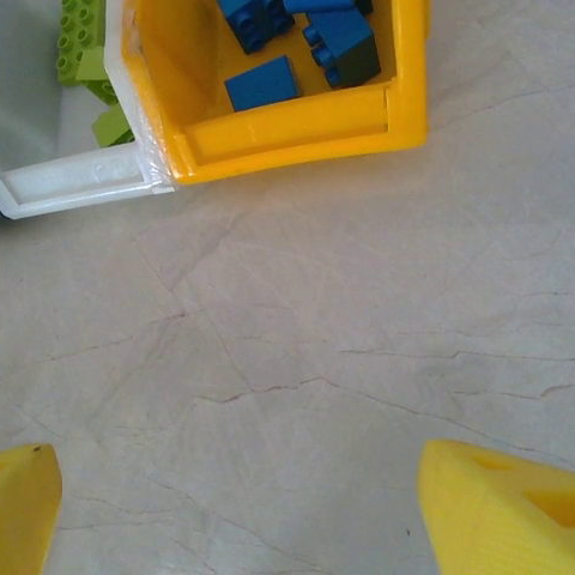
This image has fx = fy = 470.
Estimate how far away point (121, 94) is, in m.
0.22
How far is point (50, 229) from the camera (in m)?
0.31
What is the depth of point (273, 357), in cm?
23.6
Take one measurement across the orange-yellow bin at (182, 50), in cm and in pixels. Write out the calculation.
Actual size: about 12.2 cm
Edges: (137, 91), (425, 91)
Size in the image = 425 - 137 = 288 px
